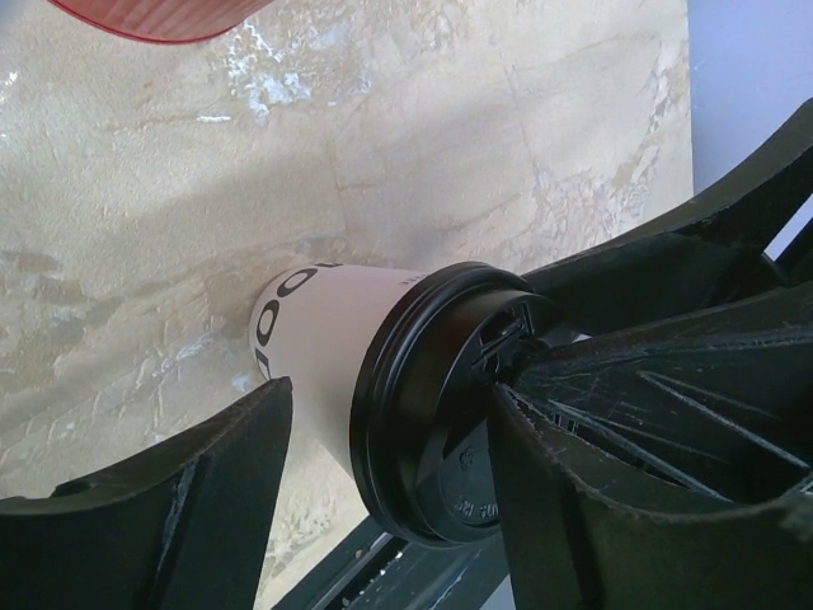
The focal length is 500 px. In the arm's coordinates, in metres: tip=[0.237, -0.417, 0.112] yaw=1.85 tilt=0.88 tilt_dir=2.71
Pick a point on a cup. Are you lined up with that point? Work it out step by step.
Cup: pixel (324, 337)
Where the gripper would land if it went straight down: (387, 390)
Gap right in the image: about -0.004 m
Gap up in the image: about 0.011 m
Image right, in the arm's axes = (cos(yaw), sin(yaw)) = (cos(1.85), sin(1.85)) = (-0.276, 0.961)
Image up, in the arm's axes = (-sin(yaw), cos(yaw)) = (-0.961, -0.276)
Move = gap right * image right + gap up * image up = -0.004 * (-0.276, 0.961) + 0.011 * (-0.961, -0.276) = (-0.009, -0.007) m
Goal = tip + move = (0.237, -0.417) + (-0.009, -0.007) = (0.228, -0.424) m
Length of the move = sqrt((-0.009)^2 + (-0.007)^2) = 0.011 m
Lined up (within 0.02 m)? 0.011 < 0.02, so yes
